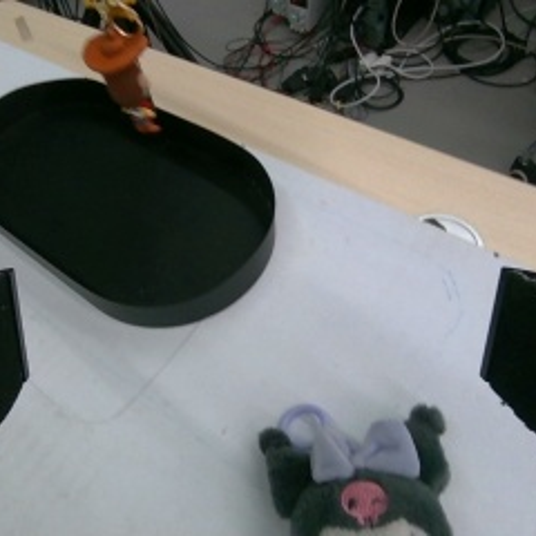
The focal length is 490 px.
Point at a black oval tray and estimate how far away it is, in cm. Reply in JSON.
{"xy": [137, 208], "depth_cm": 37.6}
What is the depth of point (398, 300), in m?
0.301
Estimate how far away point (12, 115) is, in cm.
45.0
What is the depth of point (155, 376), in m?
0.299
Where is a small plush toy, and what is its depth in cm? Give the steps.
Position in the image: (356, 487)
Endpoints: (269, 470), (447, 470)
Span in the image = 447 - 269 = 178 px
True span ≈ 8.0 cm
Distance = focal length × true span / span in the image = 490 × 8.0 / 178 = 22.0 cm
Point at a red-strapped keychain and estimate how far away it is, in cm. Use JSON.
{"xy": [112, 50], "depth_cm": 28.3}
